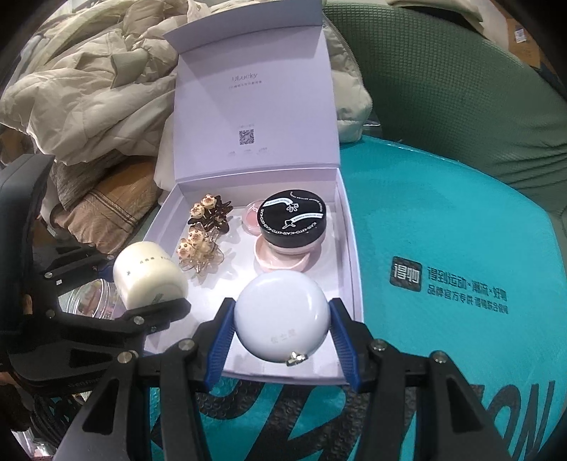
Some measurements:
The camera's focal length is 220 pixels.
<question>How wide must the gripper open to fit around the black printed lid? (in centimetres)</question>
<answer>7 centimeters.</answer>
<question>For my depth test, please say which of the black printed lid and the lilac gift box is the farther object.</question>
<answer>The lilac gift box.</answer>
